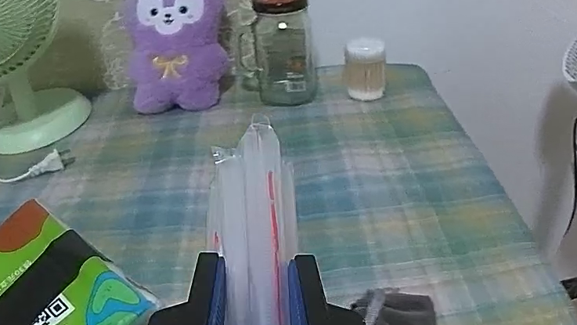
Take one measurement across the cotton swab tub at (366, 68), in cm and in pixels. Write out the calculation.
Physical size: about 8.4 cm
Edge pixels: (365, 37), (365, 101)
Apparent size = 101 - 37 = 64 px
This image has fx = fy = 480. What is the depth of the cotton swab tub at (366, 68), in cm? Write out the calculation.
Depth = focal length * physical size / apparent size = 480 * 8.4 / 64 = 63.0 cm
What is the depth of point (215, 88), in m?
0.65
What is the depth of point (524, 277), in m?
0.34
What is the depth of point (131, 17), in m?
0.62
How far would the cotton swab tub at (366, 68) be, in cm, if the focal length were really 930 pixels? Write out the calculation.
Depth = focal length * physical size / apparent size = 930 * 8.4 / 64 = 122.1 cm
